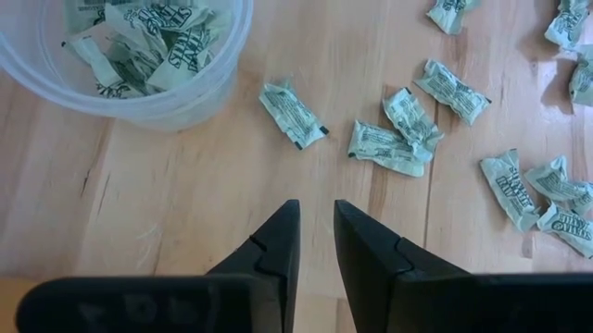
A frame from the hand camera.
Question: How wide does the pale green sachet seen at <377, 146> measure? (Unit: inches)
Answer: My estimate is 1 in.

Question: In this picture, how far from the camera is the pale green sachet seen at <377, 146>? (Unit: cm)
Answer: Maybe 21 cm.

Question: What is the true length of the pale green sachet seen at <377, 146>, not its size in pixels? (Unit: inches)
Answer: 2 in, roughly.

